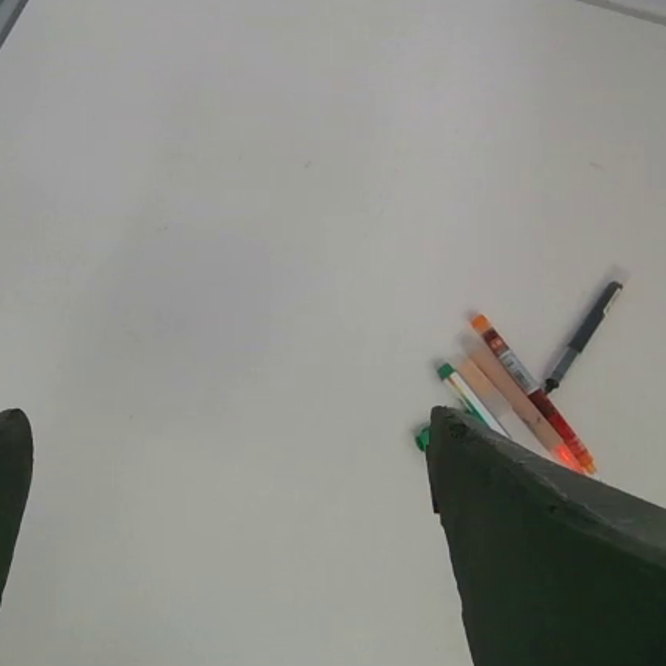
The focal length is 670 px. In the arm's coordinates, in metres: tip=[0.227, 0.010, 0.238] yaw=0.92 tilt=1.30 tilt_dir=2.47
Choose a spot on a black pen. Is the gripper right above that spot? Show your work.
Black pen: pixel (610, 292)
Where the gripper would land: (192, 549)
Gap right in the image ≈ 0.278 m
Gap up in the image ≈ 0.169 m
Image right, in the arm's axes = (cos(yaw), sin(yaw)) = (cos(0.92), sin(0.92)) = (0.606, 0.796)
Image up, in the arm's axes = (-sin(yaw), cos(yaw)) = (-0.796, 0.606)
Move = gap right × image right + gap up × image up = 0.278 × (0.606, 0.796) + 0.169 × (-0.796, 0.606) = (0.034, 0.324) m
Target = tip + move = (0.227, 0.010) + (0.034, 0.324) = (0.261, 0.334) m
Distance to move = √(0.034² + 0.324²) = 0.326 m
Lined up (within 0.02 m)? 0.326 ≥ 0.02, so no
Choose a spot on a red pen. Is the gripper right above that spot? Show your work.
Red pen: pixel (482, 325)
Where the gripper would land: (192, 549)
Gap right in the image ≈ 0.183 m
Gap up in the image ≈ 0.141 m
Image right, in the arm's axes = (cos(yaw), sin(yaw)) = (cos(0.92), sin(0.92)) = (0.606, 0.796)
Image up, in the arm's axes = (-sin(yaw), cos(yaw)) = (-0.796, 0.606)
Move = gap right × image right + gap up × image up = 0.183 × (0.606, 0.796) + 0.141 × (-0.796, 0.606) = (-0.001, 0.231) m
Target = tip + move = (0.227, 0.010) + (-0.001, 0.231) = (0.226, 0.241) m
Distance to move = √((-0.001)² + 0.231²) = 0.231 m
Lined up (within 0.02 m)? 0.231 ≥ 0.02, so no
